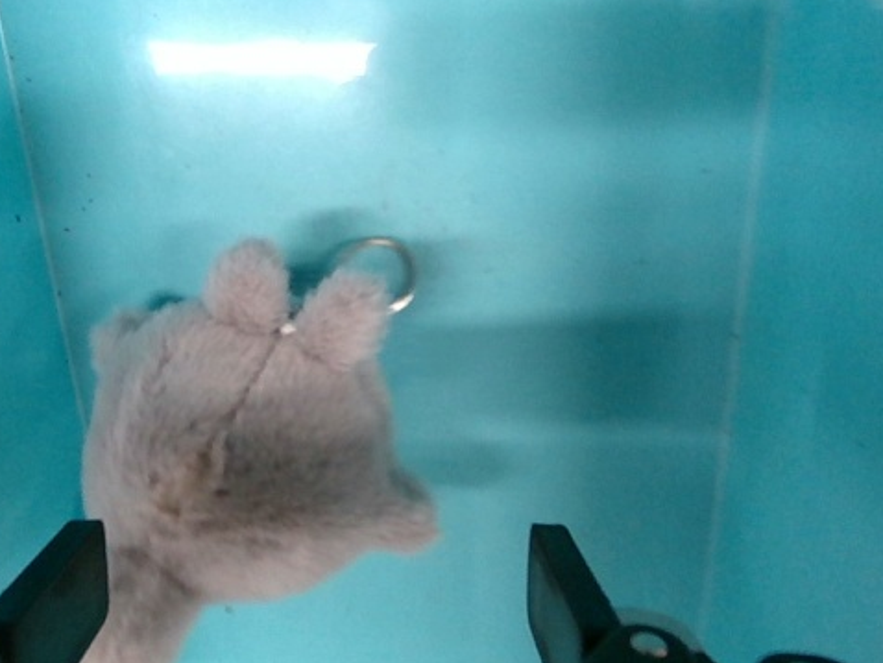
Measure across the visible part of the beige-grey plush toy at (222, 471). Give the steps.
Actual size ≈ 8.8 cm
Opposite edges: (133, 312), (291, 594)
Apparent size = √((291 − 133)² + (594 − 312)²) = 323 px
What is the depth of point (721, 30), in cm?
18.7
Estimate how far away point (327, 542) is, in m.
0.174
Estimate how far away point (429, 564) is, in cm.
25.8
